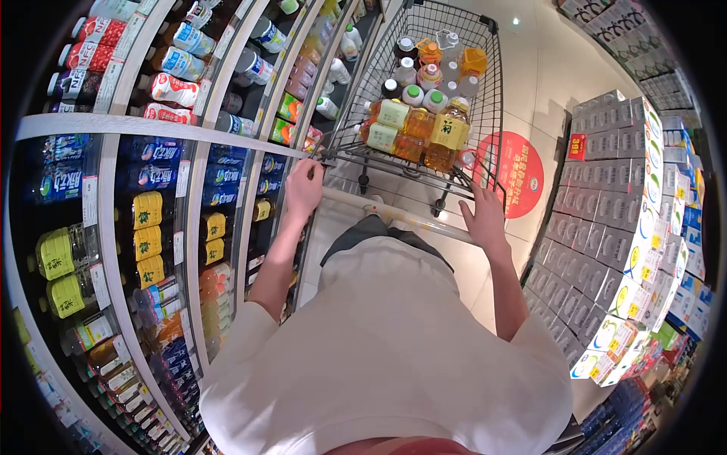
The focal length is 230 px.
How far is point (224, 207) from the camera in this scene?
2.397 feet

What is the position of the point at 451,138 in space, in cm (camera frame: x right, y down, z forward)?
(24.2, -24.6, 56.7)

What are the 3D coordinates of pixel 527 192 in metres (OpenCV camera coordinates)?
(1.064, -0.239, 1.226)

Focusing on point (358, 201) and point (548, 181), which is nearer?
point (358, 201)

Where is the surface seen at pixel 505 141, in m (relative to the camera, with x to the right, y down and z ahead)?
(0.909, -0.558, 1.206)

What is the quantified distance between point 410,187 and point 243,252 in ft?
3.35

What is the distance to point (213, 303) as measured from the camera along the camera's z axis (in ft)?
2.31

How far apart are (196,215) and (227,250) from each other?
26.6 cm

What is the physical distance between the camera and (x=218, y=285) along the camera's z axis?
0.73m

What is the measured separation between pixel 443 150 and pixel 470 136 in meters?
0.23

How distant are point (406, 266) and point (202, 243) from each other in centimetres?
64.1

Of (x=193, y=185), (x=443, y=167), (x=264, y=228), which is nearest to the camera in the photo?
(x=193, y=185)

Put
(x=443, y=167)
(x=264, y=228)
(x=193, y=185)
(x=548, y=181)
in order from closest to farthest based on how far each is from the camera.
(x=193, y=185), (x=443, y=167), (x=264, y=228), (x=548, y=181)

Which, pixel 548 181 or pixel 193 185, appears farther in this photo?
pixel 548 181

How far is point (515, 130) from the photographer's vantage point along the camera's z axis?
3.823ft

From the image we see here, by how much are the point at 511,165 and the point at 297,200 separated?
1349 millimetres

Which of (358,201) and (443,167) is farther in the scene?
(443,167)

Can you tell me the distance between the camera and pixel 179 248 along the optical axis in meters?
0.49

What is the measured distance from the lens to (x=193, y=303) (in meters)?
0.54

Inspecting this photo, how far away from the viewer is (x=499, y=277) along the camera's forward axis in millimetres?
425

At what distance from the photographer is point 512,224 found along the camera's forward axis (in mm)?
1289

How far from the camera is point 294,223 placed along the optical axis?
491 mm

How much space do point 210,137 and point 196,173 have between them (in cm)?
10.3
